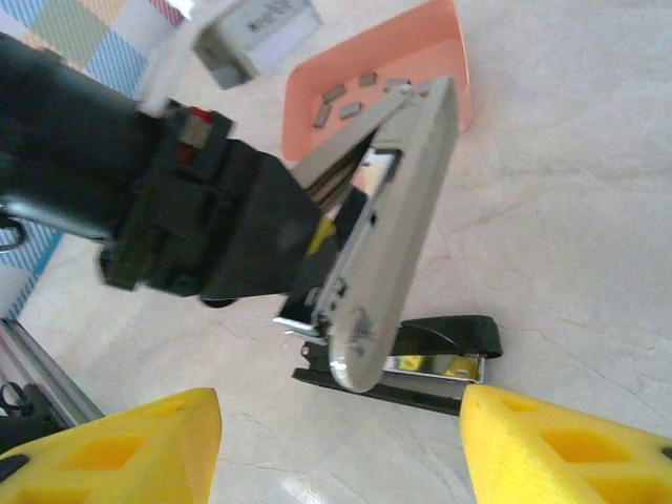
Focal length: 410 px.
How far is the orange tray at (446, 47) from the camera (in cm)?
40.6
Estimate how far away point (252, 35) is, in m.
0.151
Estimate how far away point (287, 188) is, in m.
0.161
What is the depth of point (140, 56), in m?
0.757
